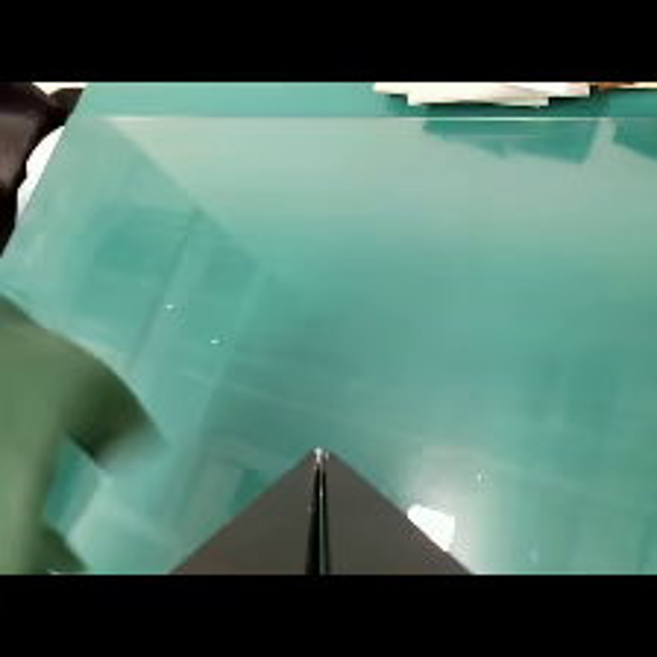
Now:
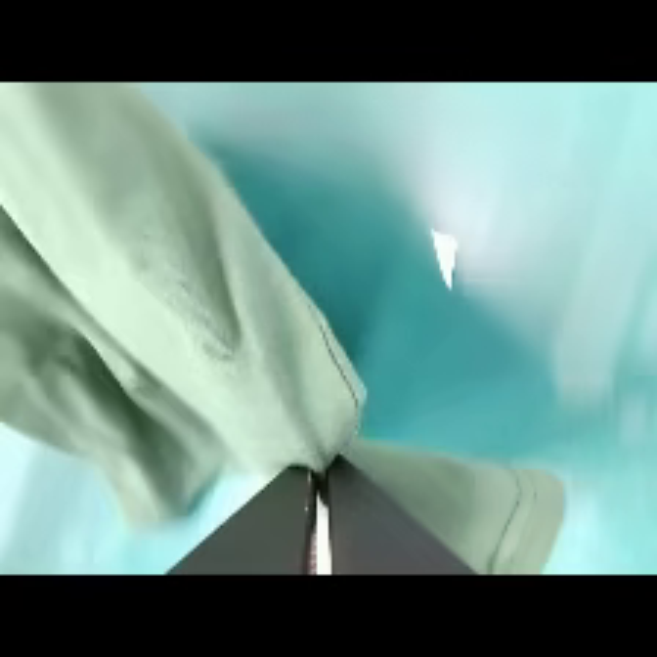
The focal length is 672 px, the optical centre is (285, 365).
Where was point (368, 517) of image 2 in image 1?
on the gripper
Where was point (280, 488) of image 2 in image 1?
on the gripper
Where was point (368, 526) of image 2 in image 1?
on the gripper
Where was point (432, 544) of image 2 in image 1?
on the gripper
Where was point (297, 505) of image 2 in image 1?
on the gripper
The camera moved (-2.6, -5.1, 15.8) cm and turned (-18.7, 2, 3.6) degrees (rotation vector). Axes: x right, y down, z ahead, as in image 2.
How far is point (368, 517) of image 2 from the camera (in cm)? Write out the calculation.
Same point in image 1: it moves with the camera, so can't triangulate
Estimated depth ~ 12.6 cm
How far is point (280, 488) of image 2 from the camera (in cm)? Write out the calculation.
Same point in image 1: it moves with the camera, so can't triangulate
Estimated depth ~ 14.4 cm
